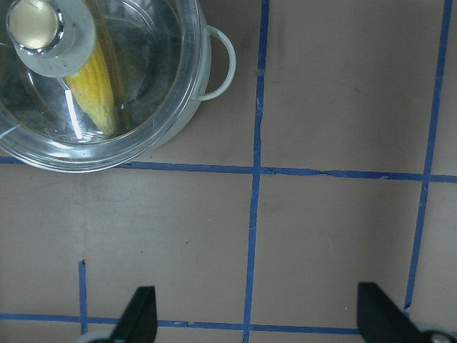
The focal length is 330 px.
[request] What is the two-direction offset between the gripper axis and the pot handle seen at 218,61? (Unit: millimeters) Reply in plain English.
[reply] Move 27 millimetres to the left and 170 millimetres up.
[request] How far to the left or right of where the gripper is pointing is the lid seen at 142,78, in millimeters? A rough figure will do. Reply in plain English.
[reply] Looks like 120 millimetres to the left.
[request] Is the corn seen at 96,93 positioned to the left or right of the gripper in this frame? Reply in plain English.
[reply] Going by the photo, left.
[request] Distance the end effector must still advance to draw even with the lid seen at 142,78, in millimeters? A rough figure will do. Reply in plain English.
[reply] 262 millimetres.
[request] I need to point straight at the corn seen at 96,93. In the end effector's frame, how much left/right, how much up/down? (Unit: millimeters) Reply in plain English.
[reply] The sideways and vertical offset from the gripper's axis to the corn seen at 96,93 is 153 millimetres to the left and 118 millimetres up.
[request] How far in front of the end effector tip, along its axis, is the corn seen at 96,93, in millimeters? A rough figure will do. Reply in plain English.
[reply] Approximately 204 millimetres.
